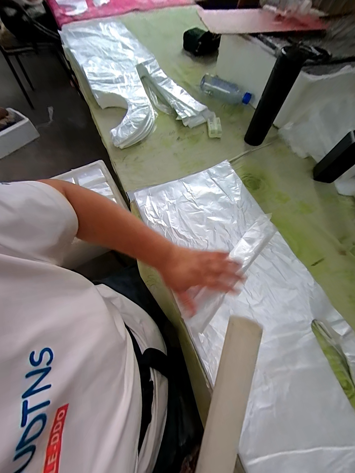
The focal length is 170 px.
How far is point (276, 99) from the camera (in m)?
0.464
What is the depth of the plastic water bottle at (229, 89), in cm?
68.9
